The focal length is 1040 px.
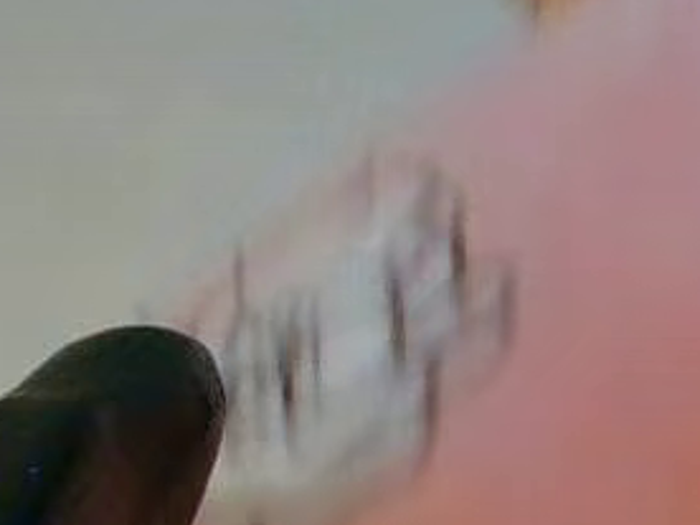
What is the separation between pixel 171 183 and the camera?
53.4 cm

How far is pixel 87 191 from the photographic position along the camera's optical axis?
1.766 ft

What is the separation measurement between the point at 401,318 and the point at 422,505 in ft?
0.131

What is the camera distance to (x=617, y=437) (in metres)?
0.163

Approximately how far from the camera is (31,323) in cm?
44.8

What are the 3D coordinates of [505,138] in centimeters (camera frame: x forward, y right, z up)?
(22.2, 3.4, 2.7)

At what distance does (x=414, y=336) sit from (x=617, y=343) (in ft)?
0.126

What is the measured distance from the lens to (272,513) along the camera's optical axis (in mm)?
181

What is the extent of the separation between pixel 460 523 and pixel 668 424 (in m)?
0.037

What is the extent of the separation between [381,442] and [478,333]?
0.087ft

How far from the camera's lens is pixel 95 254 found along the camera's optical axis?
486 mm

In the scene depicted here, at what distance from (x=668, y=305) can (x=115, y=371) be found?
11.6cm

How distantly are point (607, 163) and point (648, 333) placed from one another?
45 millimetres

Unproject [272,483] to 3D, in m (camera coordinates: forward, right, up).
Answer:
(0.185, -0.013, -0.039)

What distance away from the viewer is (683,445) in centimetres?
15.9

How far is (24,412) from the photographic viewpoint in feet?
0.264

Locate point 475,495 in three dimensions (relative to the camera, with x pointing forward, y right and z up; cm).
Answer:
(16.7, 2.1, -3.8)

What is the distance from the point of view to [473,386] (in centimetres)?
18.0
